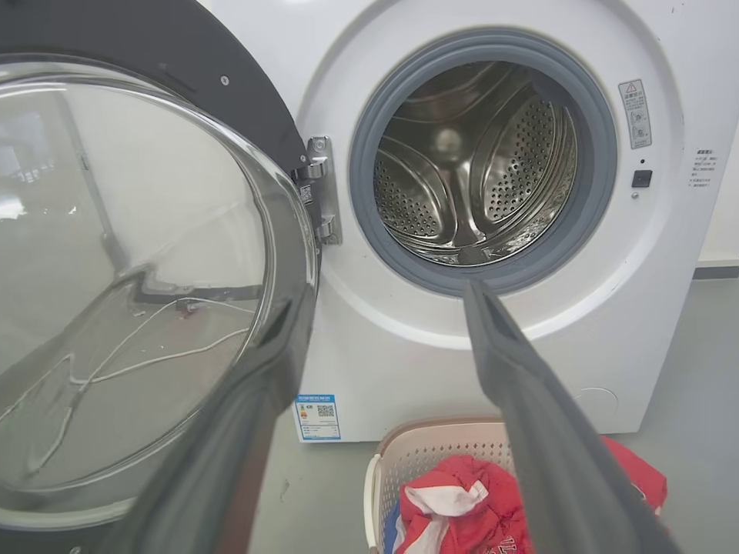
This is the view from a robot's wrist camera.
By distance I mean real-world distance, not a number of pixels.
Prompt: Can you estimate how far the spot at pixel (x=639, y=206) is from the spot at pixel (x=325, y=67)? Answer in a sentence.
Response: Going straight from the spot at pixel (x=325, y=67) to the spot at pixel (x=639, y=206) covers 43.5 centimetres.

Prompt: Can you tell how far the spot at pixel (x=661, y=291) is from the camera? Answer in a sentence.
Response: The picture puts the spot at pixel (x=661, y=291) at a depth of 49.4 centimetres.

Prompt: How much further from the camera does the spot at pixel (x=523, y=265) appear to be than the spot at pixel (x=149, y=108)? Answer in a sentence.
Response: The spot at pixel (x=523, y=265) is farther from the camera than the spot at pixel (x=149, y=108) by 26.2 centimetres.

